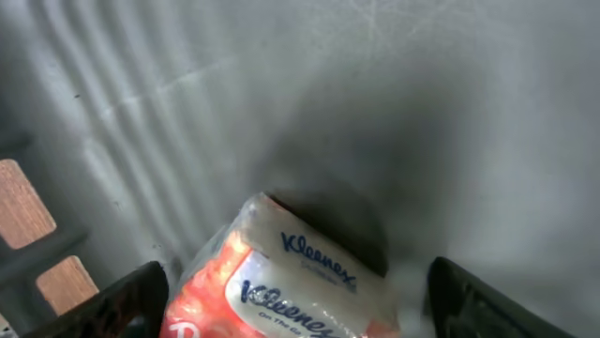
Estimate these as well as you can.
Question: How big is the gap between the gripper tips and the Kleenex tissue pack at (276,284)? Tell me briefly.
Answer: From the fingertips, the distance to the Kleenex tissue pack at (276,284) comes to 2.5 centimeters.

